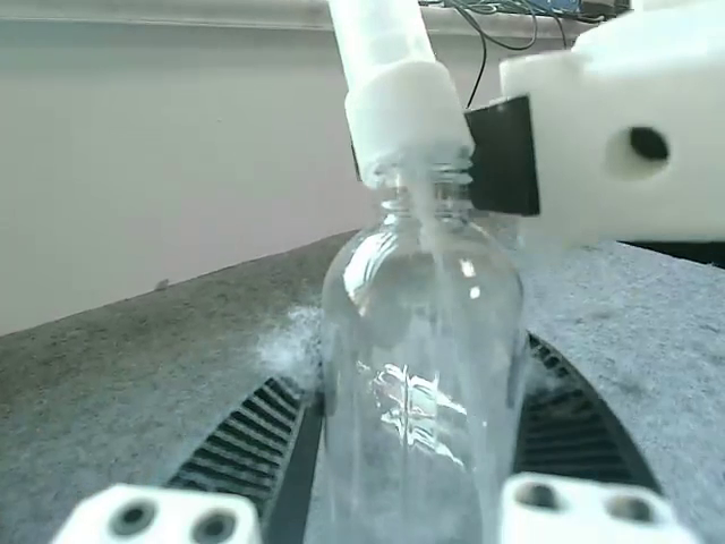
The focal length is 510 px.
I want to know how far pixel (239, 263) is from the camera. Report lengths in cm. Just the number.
54.6
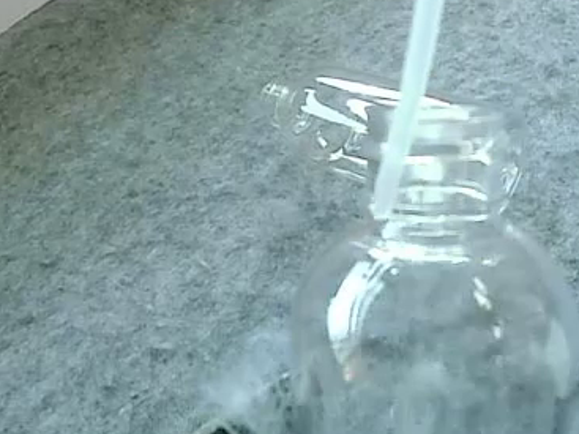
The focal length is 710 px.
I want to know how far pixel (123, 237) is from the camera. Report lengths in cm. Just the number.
30.0
